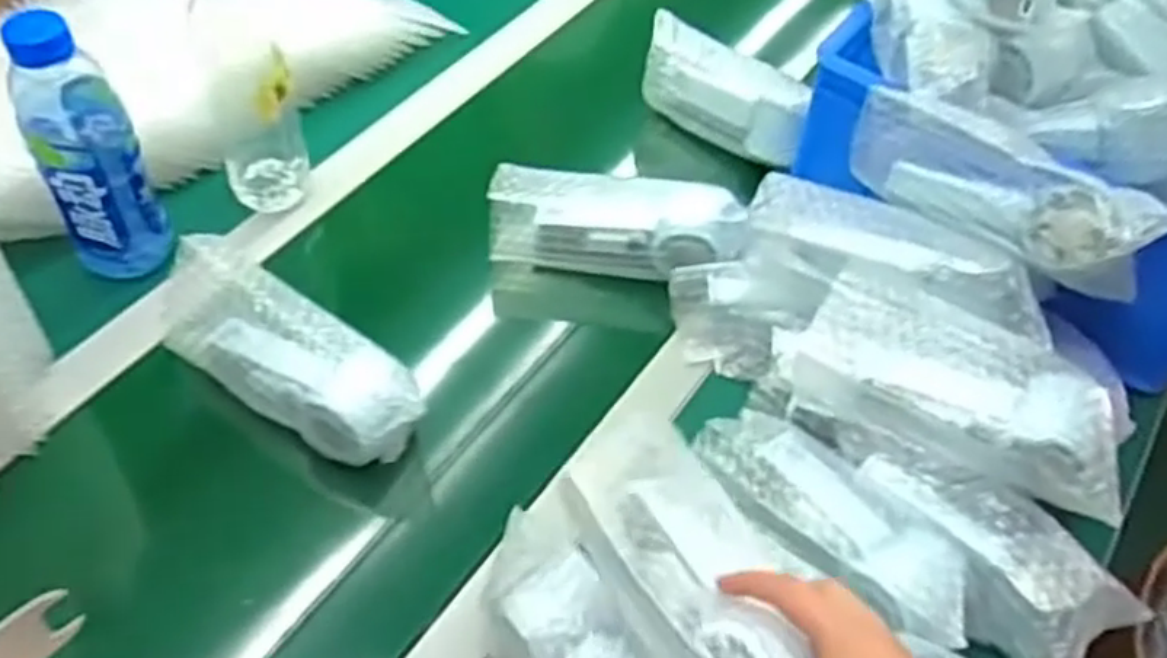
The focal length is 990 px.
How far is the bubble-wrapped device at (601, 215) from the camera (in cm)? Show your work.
Endpoints: (490, 213), (745, 238)
Real size ~ 20.7 cm
Size in the image = sqrt((745 - 490)**2 + (238 - 213)**2) = 256 px
Distance = focal length * real size / size in the image = 990 * 20.7 / 256 = 80.1 cm
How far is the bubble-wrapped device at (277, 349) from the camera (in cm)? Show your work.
Endpoints: (170, 272), (410, 441)
Real size ~ 20.3 cm
Size in the image = sqrt((410 - 170)**2 + (441 - 272)**2) = 294 px
Distance = focal length * real size / size in the image = 990 * 20.3 / 294 = 68.4 cm
